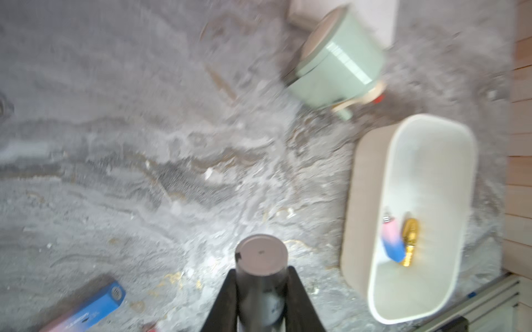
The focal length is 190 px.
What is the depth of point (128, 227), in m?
0.190
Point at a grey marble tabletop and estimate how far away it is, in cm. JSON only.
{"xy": [144, 149], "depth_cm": 18.8}
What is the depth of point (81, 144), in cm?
17.2
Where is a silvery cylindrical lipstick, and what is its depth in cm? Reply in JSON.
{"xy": [261, 254], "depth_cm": 7.5}
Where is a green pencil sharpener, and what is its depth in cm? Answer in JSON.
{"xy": [336, 66], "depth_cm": 15.4}
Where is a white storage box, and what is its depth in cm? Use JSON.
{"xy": [365, 186], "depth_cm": 23.7}
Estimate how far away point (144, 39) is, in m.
0.180
